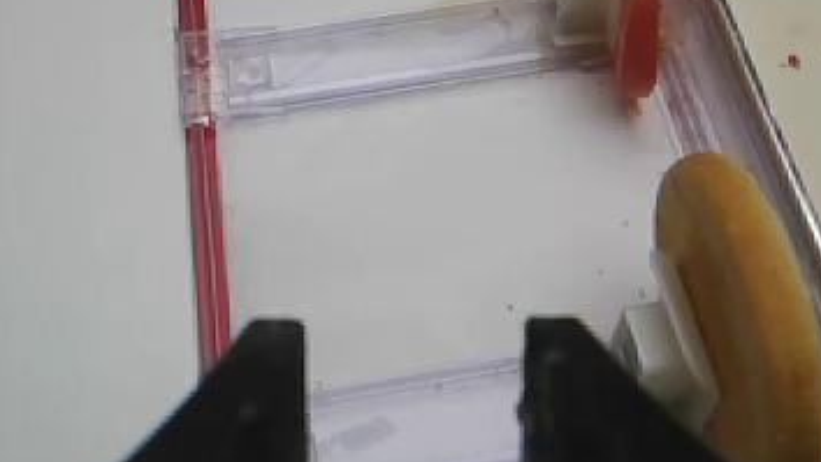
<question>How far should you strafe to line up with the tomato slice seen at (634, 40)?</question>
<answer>7.3cm right</answer>
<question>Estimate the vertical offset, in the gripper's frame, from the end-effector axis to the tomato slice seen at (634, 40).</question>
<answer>3.3cm down</answer>
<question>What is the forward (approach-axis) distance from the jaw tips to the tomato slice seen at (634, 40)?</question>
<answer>24.3cm</answer>
